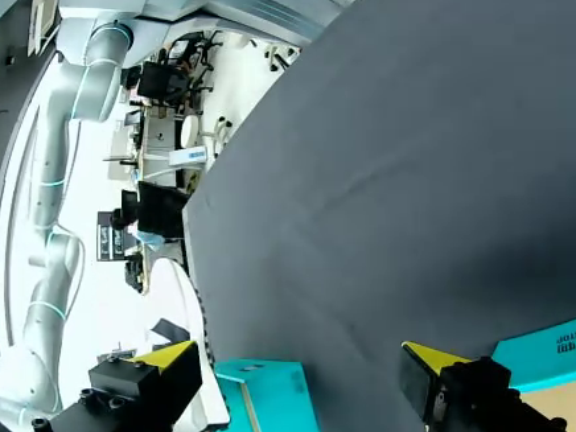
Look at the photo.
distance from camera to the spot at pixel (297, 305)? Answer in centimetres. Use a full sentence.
The camera sees the spot at pixel (297, 305) at a depth of 55.8 cm.

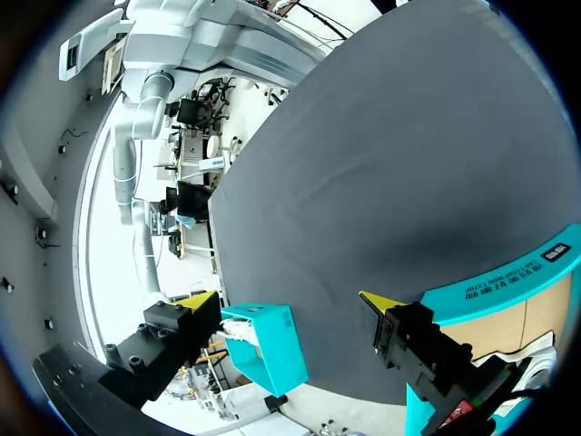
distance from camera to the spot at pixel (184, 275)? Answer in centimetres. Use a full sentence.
The camera sees the spot at pixel (184, 275) at a depth of 271.4 cm.

